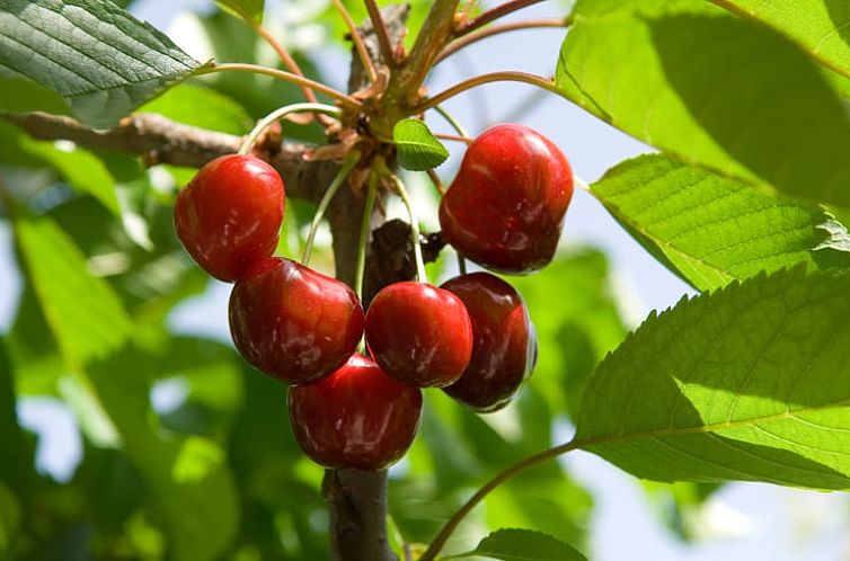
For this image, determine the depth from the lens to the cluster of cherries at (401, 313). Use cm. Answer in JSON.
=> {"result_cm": 28.8}
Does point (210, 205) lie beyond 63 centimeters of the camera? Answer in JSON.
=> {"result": false}
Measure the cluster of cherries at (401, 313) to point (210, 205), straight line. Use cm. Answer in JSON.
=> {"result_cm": 3.7}
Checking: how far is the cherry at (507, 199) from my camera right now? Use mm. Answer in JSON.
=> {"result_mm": 299}
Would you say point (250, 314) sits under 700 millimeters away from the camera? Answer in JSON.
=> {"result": true}
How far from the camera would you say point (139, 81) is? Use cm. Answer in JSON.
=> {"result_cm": 27.3}
